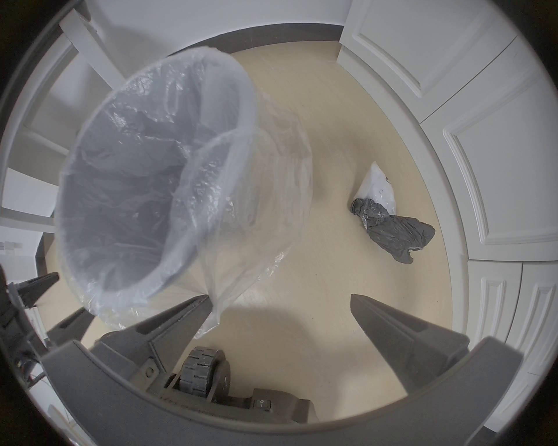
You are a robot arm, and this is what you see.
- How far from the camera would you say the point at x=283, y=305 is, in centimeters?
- It's about 29.3 centimeters away.
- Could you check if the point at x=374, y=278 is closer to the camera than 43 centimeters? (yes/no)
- Yes
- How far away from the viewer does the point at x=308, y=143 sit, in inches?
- It's about 13.0 inches away.
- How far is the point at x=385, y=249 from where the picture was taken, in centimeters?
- About 26.0 centimeters.
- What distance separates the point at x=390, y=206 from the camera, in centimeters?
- Somewhere near 24.9 centimeters.
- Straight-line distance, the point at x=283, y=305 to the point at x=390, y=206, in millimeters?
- Somewhere around 294 millimeters.
